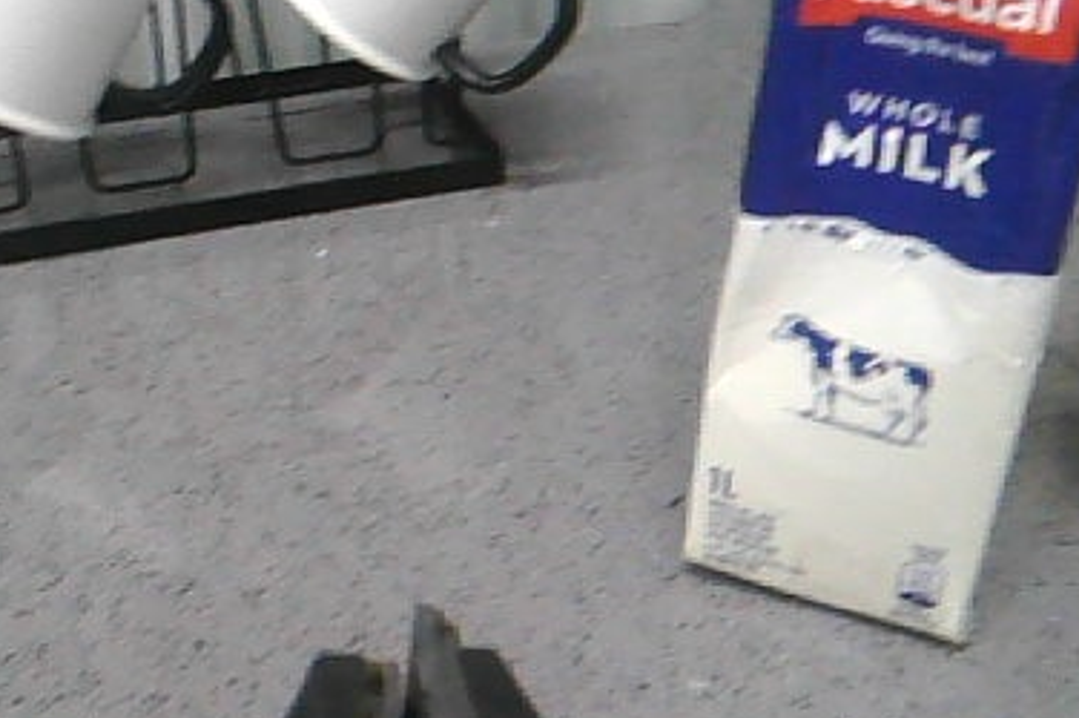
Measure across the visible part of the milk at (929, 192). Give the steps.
Real size: about 6.7 cm
Edge pixels: (748, 158), (1072, 220)
Apparent size = sqrt((1072 - 748)^2 + (220 - 158)^2) = 330 px
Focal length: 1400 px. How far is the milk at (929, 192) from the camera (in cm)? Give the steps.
Depth = focal length * real size / apparent size = 1400 * 6.7 / 330 = 28.4 cm
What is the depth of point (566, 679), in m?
0.366
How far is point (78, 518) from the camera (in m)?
0.427
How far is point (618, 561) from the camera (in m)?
0.402
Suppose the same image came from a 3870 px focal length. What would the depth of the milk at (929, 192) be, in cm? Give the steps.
Depth = focal length * real size / apparent size = 3870 * 6.7 / 330 = 78.6 cm
